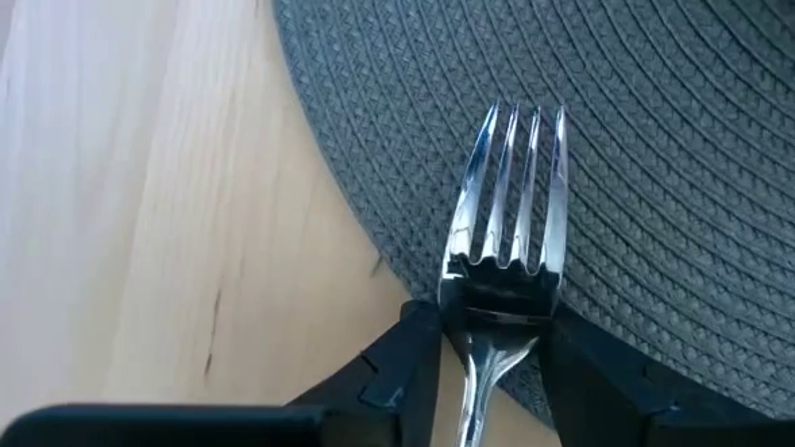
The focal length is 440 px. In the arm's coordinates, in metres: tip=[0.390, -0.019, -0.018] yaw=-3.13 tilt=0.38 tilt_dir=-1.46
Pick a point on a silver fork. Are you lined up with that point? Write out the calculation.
Silver fork: pixel (496, 297)
Spot straight below the gripper: (476, 320)
Gap right in the picture ≈ 0.003 m
Gap up in the picture ≈ 0.007 m
Picture right, in the arm's axes = (cos(yaw), sin(yaw)) = (cos(-3.13), sin(-3.13)) = (-1.000, -0.012)
Picture up, in the arm's axes = (-sin(yaw), cos(yaw)) = (0.012, -1.000)
Move = gap right × picture right + gap up × picture up = 0.003 × (-1.000, -0.012) + 0.007 × (0.012, -1.000) = (-0.003, -0.007) m
New position = tip + move = (0.390, -0.019) + (-0.003, -0.007) = (0.387, -0.026) m
Distance to move = √((-0.003)² + (-0.007)²) = 0.008 m
Lined up (within 0.02 m)? 0.008 < 0.02, so yes
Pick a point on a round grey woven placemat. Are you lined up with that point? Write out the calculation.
Round grey woven placemat: pixel (702, 173)
Spot straight below the gripper: (476, 320)
Gap right in the picture ≈ 0.050 m
Gap up in the picture ≈ 0.034 m
Picture right, in the arm's axes = (cos(yaw), sin(yaw)) = (cos(-3.13), sin(-3.13)) = (-1.000, -0.012)
Picture up, in the arm's axes = (-sin(yaw), cos(yaw)) = (0.012, -1.000)
Move = gap right × picture right + gap up × picture up = 0.050 × (-1.000, -0.012) + 0.034 × (0.012, -1.000) = (-0.050, -0.035) m
New position = tip + move = (0.390, -0.019) + (-0.050, -0.035) = (0.340, -0.054) m
Distance to move = √((-0.050)² + (-0.035)²) = 0.061 m
Lined up (within 0.02 m)? 0.061 ≥ 0.02, so no
